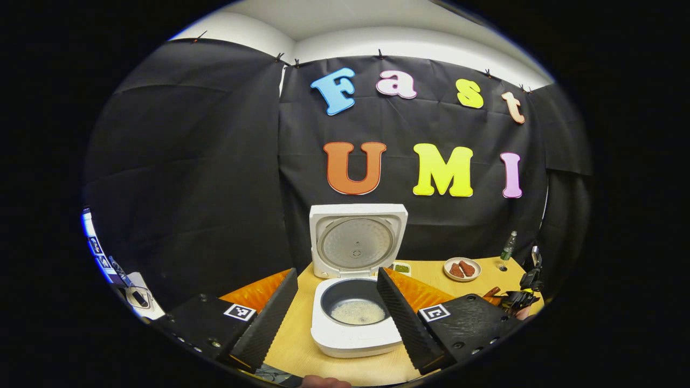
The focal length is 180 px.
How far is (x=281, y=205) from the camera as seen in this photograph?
0.91 meters

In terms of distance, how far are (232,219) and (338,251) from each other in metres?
0.55

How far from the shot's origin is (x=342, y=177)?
88.8 cm

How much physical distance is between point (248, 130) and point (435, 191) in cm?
99.7

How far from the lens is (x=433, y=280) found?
57.2cm

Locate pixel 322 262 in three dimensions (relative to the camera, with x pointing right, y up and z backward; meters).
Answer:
(-0.062, -0.207, -0.438)

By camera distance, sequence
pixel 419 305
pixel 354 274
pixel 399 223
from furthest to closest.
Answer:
pixel 354 274
pixel 399 223
pixel 419 305

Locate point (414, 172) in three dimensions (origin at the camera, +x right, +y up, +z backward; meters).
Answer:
(0.355, 0.139, -0.813)

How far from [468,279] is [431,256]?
337 millimetres

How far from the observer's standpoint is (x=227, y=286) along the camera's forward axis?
596 mm

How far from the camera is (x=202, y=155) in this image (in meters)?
0.51

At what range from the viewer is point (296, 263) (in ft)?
3.34

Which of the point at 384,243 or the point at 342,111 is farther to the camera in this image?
the point at 342,111

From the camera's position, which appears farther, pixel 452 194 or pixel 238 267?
pixel 452 194

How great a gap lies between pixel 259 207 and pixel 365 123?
2.405 ft

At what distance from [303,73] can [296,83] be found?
0.10m

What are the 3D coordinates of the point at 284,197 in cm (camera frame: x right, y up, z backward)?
(-34.1, -0.7, -93.2)

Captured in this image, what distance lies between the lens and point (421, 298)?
8.5 centimetres

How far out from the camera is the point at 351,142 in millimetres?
852

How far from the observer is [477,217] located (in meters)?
0.73

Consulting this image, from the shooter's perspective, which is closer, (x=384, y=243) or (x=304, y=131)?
(x=384, y=243)

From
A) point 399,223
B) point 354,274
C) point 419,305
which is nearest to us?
point 419,305

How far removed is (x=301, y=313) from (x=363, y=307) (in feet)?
0.66
